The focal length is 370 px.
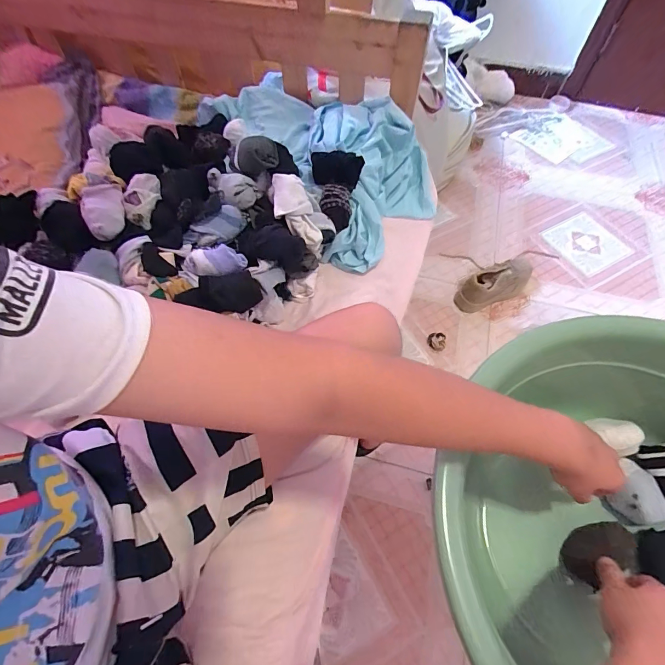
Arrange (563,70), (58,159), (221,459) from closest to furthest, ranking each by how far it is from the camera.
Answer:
(221,459) < (58,159) < (563,70)

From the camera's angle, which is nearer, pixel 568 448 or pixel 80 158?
pixel 568 448

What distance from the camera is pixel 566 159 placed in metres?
1.54

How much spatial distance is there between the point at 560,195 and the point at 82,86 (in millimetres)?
1627

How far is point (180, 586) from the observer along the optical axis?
429mm

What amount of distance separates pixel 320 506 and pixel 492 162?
151.0 cm

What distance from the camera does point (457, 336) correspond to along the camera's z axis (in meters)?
1.14

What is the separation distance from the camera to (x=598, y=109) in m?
1.69

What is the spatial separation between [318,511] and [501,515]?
0.26 meters

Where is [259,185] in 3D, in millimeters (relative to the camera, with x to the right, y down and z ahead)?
(-145, -292, 736)

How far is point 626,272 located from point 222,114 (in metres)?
1.36

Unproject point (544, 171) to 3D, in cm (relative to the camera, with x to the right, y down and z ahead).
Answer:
(85.4, -64.7, 148.4)

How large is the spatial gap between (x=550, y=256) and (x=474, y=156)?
549mm

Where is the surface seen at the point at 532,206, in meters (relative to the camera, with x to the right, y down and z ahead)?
(0.742, -0.469, 1.371)

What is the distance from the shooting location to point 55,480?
26.1 centimetres

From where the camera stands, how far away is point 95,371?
0.20m

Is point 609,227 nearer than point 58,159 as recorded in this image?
No

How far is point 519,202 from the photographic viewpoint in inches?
54.19

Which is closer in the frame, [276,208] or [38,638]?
[38,638]

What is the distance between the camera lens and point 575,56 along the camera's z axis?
157.2 cm

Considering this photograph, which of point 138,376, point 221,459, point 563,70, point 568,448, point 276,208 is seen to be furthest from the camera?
point 563,70

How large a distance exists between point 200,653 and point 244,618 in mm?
61

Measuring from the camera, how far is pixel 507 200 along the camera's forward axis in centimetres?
138.2
